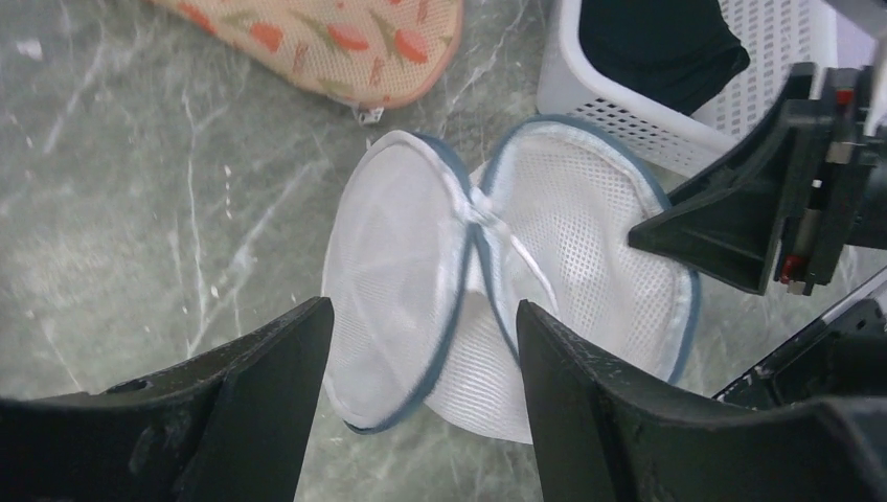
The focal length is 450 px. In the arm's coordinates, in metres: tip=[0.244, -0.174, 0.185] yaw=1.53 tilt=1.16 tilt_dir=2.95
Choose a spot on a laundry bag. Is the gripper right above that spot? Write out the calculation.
Laundry bag: pixel (364, 51)
Where the gripper would land: (348, 337)
Error right in the picture ≈ -0.007 m (measured parallel to the ground, though from here the point appears right of the landing spot)
Error up in the picture ≈ 0.194 m
Picture right, in the arm's axes = (cos(yaw), sin(yaw)) = (cos(1.53), sin(1.53)) = (0.041, 0.999)
Picture up, in the arm's axes = (-sin(yaw), cos(yaw)) = (-0.999, 0.041)
Move = error right × picture right + error up × picture up = -0.007 × (0.041, 0.999) + 0.194 × (-0.999, 0.041) = (-0.194, 0.001) m
Goal = tip + move = (0.244, -0.174) + (-0.194, 0.001) = (0.050, -0.173) m
Length of the move = √((-0.194)² + 0.001²) = 0.194 m
Lined up (within 0.02 m)? 0.194 ≥ 0.02, so no
